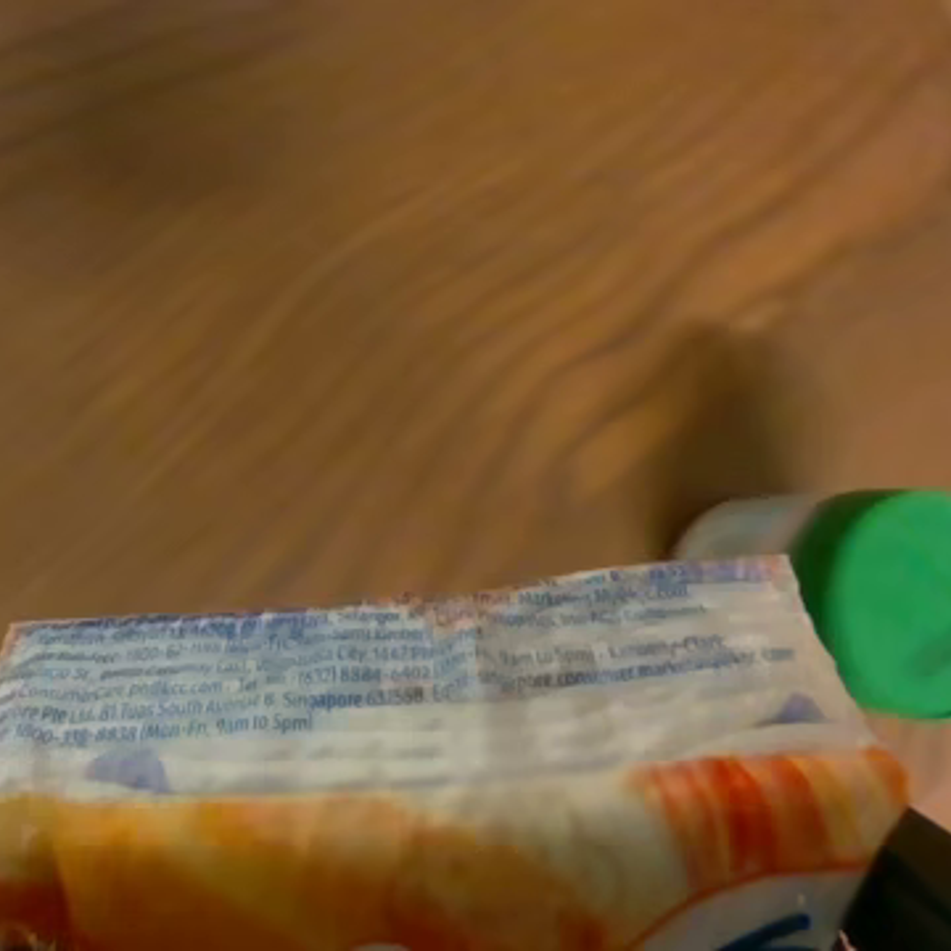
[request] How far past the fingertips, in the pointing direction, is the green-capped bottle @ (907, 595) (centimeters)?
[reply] 13.9 cm
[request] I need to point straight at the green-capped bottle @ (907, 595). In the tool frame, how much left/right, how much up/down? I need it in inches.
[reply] right by 5.9 in; down by 2.5 in
